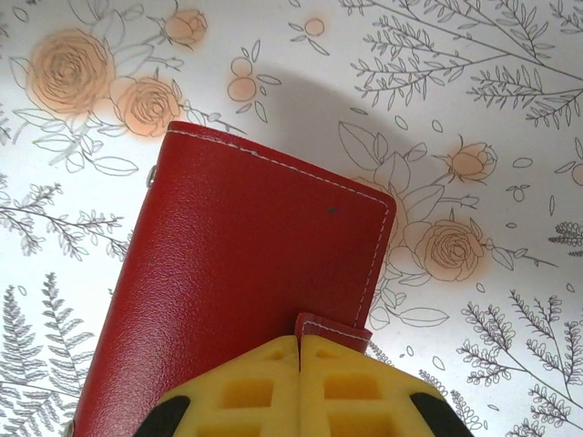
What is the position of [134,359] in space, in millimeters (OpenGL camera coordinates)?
(-43, -38, -95)

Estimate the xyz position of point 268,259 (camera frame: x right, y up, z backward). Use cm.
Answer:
(-0.7, -1.1, -9.7)

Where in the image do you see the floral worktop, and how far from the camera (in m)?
[474,82], 0.154 m

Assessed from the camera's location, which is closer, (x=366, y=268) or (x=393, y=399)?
(x=393, y=399)

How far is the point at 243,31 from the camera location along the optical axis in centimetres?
15.8

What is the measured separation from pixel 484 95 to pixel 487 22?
3.2cm

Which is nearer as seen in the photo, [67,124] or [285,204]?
[285,204]

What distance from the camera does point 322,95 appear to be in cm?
15.6

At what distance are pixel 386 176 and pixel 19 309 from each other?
175 millimetres

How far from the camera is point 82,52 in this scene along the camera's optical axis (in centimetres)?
16.1

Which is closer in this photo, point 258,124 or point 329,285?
point 329,285

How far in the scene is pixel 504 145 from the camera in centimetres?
15.2

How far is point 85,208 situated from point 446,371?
0.573ft

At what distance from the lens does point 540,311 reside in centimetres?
15.0

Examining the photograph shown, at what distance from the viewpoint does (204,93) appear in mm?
158

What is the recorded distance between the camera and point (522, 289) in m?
0.150

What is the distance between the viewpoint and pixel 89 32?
16.1 cm

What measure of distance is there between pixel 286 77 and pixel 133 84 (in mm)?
69
